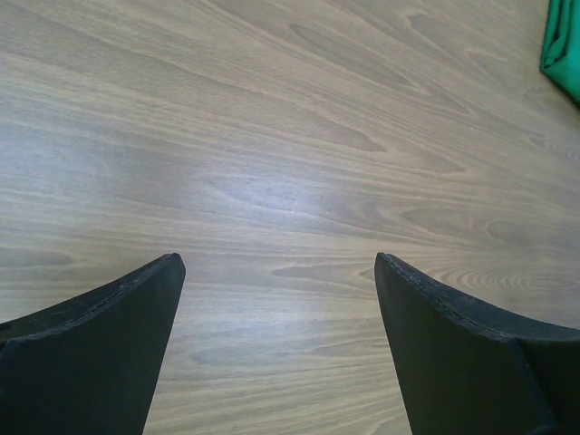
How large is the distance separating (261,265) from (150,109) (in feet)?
0.482

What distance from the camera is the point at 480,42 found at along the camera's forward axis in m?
0.448

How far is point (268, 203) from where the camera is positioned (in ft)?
0.986

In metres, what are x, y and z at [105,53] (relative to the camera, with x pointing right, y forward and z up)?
(-0.126, 0.237, 0.115)

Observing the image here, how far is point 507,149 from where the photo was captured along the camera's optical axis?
481 mm

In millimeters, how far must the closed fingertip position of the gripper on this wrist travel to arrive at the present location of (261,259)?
151

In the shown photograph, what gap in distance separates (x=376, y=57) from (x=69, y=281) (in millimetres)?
336

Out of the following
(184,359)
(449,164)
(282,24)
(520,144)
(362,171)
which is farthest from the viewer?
(520,144)

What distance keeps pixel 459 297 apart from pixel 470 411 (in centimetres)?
2.9

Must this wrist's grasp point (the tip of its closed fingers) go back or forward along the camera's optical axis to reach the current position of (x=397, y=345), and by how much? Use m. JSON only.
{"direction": "back", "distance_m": 0.024}

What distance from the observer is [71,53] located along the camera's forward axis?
0.745 ft

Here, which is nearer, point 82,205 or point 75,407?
point 75,407

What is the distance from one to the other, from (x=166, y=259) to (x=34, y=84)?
0.561ft

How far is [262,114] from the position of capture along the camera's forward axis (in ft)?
0.972

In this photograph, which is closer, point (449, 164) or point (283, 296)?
point (283, 296)

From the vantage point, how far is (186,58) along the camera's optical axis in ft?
0.866

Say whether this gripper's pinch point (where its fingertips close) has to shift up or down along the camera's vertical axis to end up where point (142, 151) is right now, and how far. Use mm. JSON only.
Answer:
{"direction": "up", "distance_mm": 66}

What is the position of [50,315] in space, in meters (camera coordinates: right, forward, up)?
(-0.058, 0.084, -0.022)

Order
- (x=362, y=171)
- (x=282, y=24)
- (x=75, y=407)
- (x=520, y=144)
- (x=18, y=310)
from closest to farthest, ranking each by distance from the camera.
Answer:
(x=75, y=407), (x=18, y=310), (x=282, y=24), (x=362, y=171), (x=520, y=144)

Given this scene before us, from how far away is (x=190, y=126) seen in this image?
0.267 meters

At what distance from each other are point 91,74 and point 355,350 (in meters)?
0.322

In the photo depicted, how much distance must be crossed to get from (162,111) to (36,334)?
0.714 feet

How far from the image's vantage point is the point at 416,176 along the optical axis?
0.391m

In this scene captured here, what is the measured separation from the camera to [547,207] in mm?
540

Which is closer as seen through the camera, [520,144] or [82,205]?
[82,205]

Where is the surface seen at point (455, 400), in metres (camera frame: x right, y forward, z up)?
(0.038, 0.081, -0.041)

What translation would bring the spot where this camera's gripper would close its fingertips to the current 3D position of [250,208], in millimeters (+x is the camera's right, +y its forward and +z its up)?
(-29, 143, 27)
